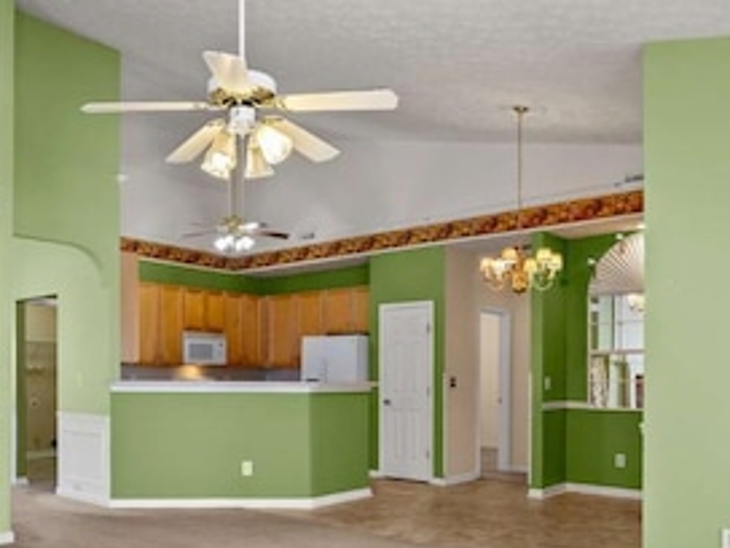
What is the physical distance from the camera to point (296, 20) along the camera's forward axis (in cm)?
506

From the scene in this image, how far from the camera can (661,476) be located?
4.58m

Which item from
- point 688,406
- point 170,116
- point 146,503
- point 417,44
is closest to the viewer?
point 688,406

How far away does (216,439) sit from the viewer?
6.71m

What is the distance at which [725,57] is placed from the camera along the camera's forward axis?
15.5 feet

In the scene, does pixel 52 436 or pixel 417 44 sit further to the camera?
pixel 52 436

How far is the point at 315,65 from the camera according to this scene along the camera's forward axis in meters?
5.86

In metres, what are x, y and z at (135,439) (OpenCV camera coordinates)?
(-2.00, 1.43, 6.51)

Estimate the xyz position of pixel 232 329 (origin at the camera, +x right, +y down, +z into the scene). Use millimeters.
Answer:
(-1791, 744, 10287)

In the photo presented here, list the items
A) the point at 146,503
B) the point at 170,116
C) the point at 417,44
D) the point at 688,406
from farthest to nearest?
the point at 170,116
the point at 146,503
the point at 417,44
the point at 688,406

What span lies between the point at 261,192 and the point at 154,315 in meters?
2.19

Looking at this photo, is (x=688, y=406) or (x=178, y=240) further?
(x=178, y=240)

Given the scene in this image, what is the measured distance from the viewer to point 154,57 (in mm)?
6238

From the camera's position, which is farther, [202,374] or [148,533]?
[202,374]

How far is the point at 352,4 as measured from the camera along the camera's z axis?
15.8ft

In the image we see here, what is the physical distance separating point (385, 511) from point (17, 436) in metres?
4.81

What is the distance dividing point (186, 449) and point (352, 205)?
394 cm

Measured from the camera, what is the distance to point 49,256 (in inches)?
278

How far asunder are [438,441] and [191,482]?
10.1 feet

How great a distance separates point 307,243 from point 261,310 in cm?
145

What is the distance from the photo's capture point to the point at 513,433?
10.1 meters

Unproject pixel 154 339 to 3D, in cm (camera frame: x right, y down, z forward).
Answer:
(-254, 79, 915)

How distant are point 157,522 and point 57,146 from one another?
117 inches
